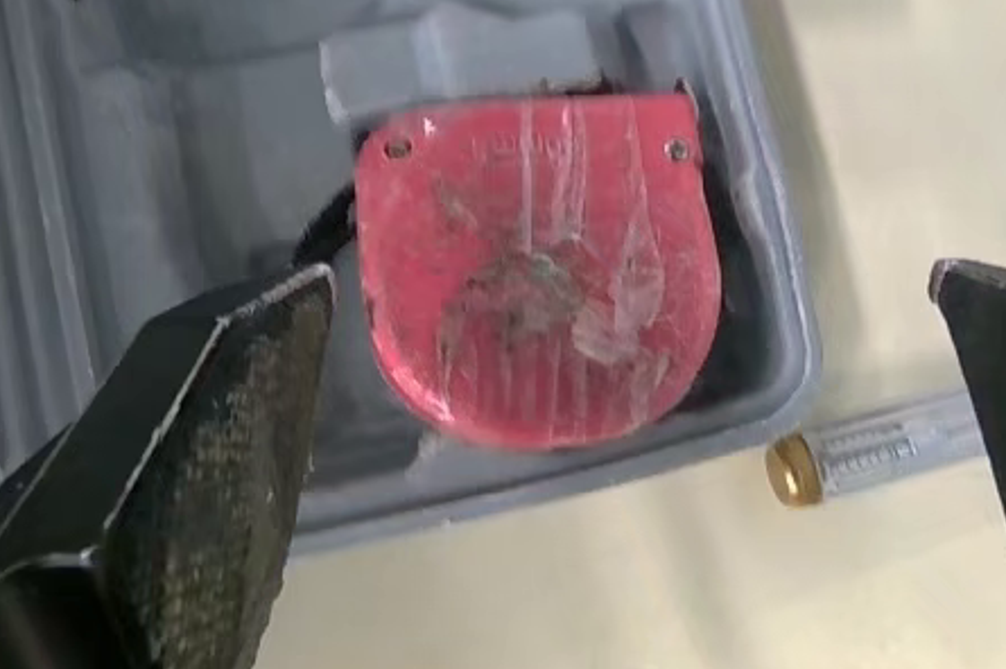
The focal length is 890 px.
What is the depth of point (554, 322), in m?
0.146
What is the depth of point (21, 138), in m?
0.153
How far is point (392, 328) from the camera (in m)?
0.143
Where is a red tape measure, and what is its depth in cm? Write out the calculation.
Location: (539, 294)
Opposite edges: (362, 285), (719, 262)
Size in the image = sqrt((719 - 362)^2 + (285 - 262)^2) = 358 px
Actual size: about 6.1 cm
Depth = focal length * actual size / size in the image = 890 * 6.1 / 358 = 15.2 cm
